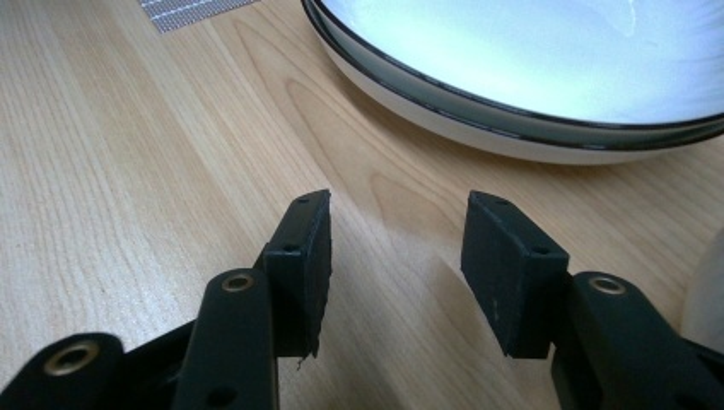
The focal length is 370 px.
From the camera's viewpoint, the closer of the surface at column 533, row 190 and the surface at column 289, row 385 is the surface at column 289, row 385.
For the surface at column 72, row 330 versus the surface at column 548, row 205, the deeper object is the surface at column 548, row 205.
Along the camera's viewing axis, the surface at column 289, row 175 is 13.0 cm out.
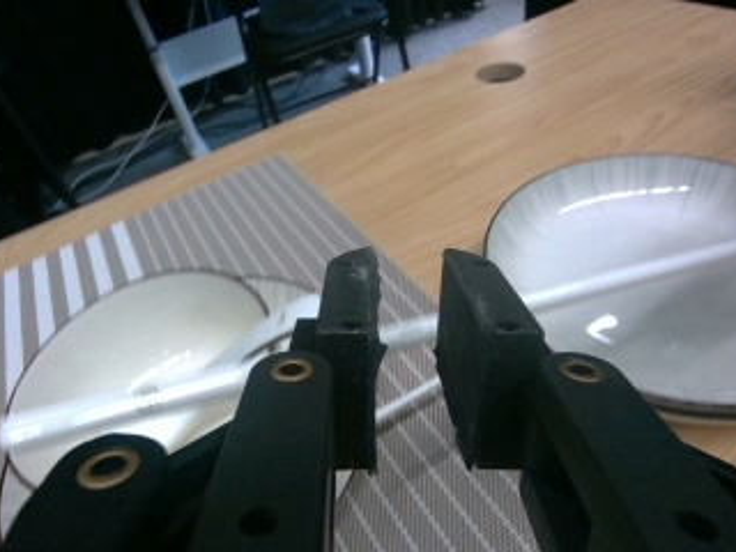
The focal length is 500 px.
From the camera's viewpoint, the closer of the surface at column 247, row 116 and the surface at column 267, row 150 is the surface at column 267, row 150.
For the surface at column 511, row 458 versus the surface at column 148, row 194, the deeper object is the surface at column 148, row 194.
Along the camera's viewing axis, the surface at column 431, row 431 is 24.5 cm out.
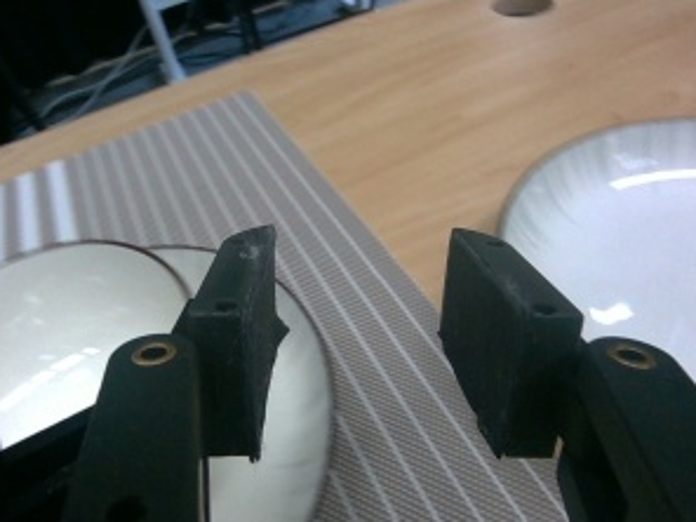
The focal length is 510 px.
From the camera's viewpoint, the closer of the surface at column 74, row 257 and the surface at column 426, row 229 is the surface at column 74, row 257.
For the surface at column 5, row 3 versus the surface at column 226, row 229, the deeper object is the surface at column 5, row 3.
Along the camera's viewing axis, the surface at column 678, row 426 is 4.6 cm out.
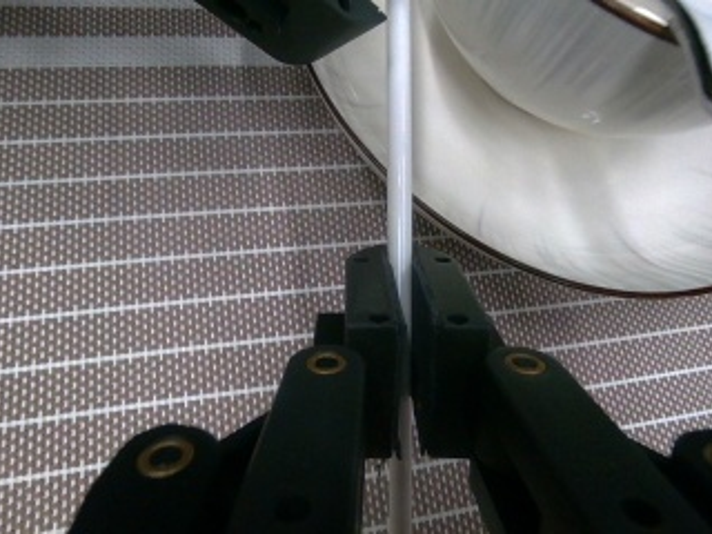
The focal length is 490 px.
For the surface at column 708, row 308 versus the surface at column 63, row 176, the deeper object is the surface at column 708, row 308.
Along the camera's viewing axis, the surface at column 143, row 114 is 14.3 cm out.
